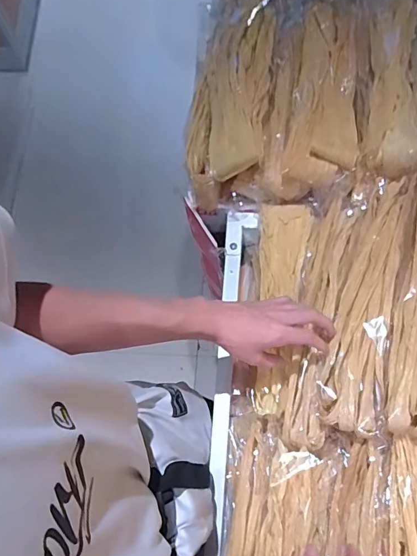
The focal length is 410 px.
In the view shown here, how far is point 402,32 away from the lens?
2.517ft

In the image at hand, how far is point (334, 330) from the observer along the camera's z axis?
55.4 cm

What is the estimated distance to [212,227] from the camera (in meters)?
0.86

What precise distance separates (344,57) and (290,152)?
207 millimetres

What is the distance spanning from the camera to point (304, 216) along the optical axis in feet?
2.28

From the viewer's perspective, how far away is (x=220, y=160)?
2.411 feet

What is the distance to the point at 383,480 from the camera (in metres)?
0.44

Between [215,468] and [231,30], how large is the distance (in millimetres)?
731

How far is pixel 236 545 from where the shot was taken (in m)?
0.47

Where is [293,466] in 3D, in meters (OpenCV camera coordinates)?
(0.114, 0.252, 0.481)

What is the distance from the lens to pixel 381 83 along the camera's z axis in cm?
75.6

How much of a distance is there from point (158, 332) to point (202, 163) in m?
0.36

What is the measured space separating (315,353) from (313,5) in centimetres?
62.0

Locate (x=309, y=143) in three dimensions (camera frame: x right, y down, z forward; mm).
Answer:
(161, -175, 693)

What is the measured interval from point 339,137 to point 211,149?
19.9cm

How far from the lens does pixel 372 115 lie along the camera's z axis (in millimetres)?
743

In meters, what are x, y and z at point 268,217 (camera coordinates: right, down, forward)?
(0.107, -0.075, 0.723)

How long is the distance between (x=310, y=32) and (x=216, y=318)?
23.24 inches
